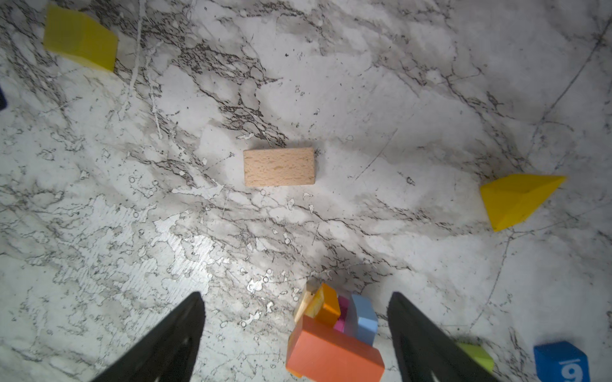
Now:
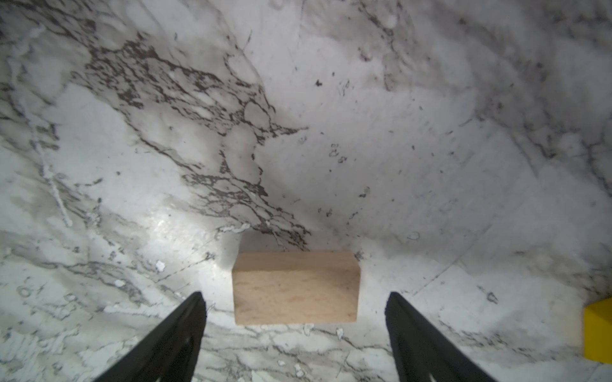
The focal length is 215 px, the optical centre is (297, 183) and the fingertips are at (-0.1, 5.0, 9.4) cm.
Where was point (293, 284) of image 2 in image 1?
[276, 158]
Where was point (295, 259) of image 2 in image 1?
[278, 149]
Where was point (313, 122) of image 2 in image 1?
[285, 74]
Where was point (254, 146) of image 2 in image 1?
[255, 89]
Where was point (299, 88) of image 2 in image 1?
[277, 58]
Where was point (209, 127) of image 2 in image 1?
[233, 81]
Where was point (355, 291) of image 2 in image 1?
[312, 163]
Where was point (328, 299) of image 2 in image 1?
[296, 167]
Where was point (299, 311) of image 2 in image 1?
[281, 175]
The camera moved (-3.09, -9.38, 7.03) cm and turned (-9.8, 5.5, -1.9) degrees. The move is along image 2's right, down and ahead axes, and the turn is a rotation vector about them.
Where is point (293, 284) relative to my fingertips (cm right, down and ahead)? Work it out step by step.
Match in image 1: (276, 158)
Lens distortion: small
Without the rotation = (276, 158) rotated by (9.8, -5.5, 1.9) degrees = (255, 118)
Shift in y = 118 − 284 = -166 px
Pixels from centre = 118 − 183 = -65 px
Depth = (focal length × move down − pixels from centre × move ahead) ÷ shift = (215 × (-9.38) − (-65) × 7.03) ÷ (-166) = (-2016.7 − (-456.95)) ÷ (-166) = -1559.75 ÷ (-166) = 9.4 cm
Right of the camera ≈ -0.2 cm
Down from the camera ≈ 4.2 cm
Offset = (right, down, depth) − fingertips = (-0.2, 4.2, 9.4) − (-0.1, 5.0, 9.4) = (-0.1, -0.8, 0.0) cm
If I closed now, would that point be between the fingertips? yes
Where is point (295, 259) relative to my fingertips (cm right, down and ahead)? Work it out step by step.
Match in image 1: (278, 149)
Lens distortion: small
Without the rotation = (278, 149) rotated by (9.8, -5.5, 1.9) degrees = (257, 108)
Shift in y = 108 − 259 = -151 px
Pixels from centre = 108 − 183 = -75 px
Depth = (focal length × move down − pixels from centre × move ahead) ÷ shift = (215 × (-9.38) − (-75) × 7.03) ÷ (-151) = (-2016.7 − (-527.25)) ÷ (-151) = -1489.45 ÷ (-151) = 9.9 cm
Right of the camera ≈ -0.1 cm
Down from the camera ≈ 3.3 cm
Offset = (right, down, depth) − fingertips = (-0.1, 3.3, 9.9) − (-0.1, 5.0, 9.4) = (0.0, -1.7, 0.5) cm
If I closed now, would that point be between the fingertips? maybe
